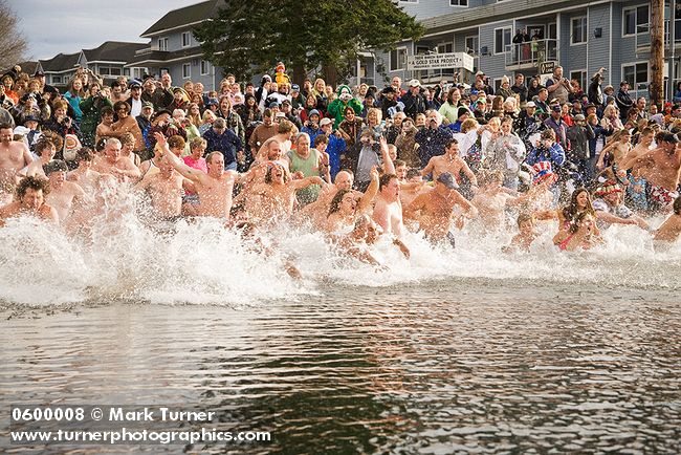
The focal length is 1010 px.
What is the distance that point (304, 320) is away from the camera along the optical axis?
777 centimetres

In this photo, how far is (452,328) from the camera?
735 cm

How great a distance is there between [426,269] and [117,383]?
6.96 metres

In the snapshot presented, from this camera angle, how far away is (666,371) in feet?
18.8

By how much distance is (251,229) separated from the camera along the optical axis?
10.6m

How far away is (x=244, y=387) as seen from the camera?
17.4 feet

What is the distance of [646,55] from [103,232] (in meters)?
33.8

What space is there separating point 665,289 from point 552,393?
17.5ft

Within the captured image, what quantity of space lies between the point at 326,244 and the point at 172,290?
2.86 meters

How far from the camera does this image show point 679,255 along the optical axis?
44.1 ft

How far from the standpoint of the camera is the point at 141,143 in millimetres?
14406

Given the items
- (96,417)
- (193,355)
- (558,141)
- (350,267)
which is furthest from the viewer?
(558,141)

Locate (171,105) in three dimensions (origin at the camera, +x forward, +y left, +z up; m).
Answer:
(16.30, 2.73, 1.97)

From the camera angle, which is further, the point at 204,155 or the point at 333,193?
the point at 204,155

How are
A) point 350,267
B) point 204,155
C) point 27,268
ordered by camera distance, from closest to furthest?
point 27,268, point 350,267, point 204,155

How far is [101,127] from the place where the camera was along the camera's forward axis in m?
14.2

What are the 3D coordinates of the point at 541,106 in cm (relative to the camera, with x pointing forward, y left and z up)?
(1931, -383, 231)

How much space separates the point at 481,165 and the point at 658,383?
10.6 metres

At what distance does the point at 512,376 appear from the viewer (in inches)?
220

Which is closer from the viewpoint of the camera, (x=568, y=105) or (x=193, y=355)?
(x=193, y=355)

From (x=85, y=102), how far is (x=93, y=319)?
828 cm

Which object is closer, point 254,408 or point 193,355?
point 254,408

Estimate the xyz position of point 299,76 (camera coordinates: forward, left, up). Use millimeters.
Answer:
(32656, 1337, 4891)
